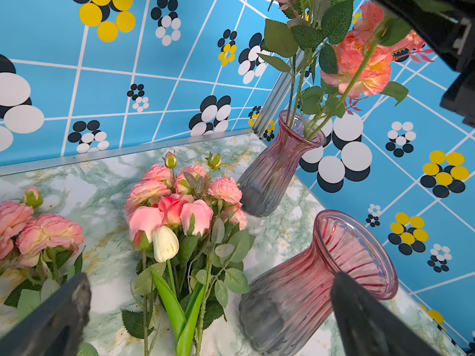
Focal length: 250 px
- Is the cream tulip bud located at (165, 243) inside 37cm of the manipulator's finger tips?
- Yes.
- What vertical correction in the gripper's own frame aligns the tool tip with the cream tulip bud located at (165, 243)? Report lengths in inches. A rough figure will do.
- The gripper's vertical error to the cream tulip bud located at (165, 243), expressed in its own frame, is 7in down.
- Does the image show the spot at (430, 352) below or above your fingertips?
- The spot at (430, 352) appears below the fingertips in the image.
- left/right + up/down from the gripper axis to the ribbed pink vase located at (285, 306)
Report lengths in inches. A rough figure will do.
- To center the ribbed pink vase located at (285, 306) on the tool axis, the gripper moves 4in right and 9in down.
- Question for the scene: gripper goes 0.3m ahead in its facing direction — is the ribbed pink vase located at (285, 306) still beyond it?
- No.
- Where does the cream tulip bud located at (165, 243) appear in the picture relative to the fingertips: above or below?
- In the picture, the cream tulip bud located at (165, 243) is above the fingertips.
